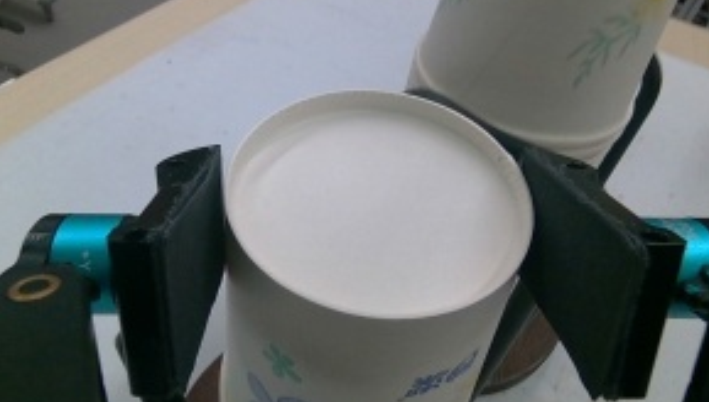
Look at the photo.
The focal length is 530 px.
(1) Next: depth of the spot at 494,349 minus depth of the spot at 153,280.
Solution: About 8 centimetres further away.
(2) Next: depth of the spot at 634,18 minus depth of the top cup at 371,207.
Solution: About 4 centimetres further away.
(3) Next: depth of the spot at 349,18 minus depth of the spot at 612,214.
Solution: About 34 centimetres further away.
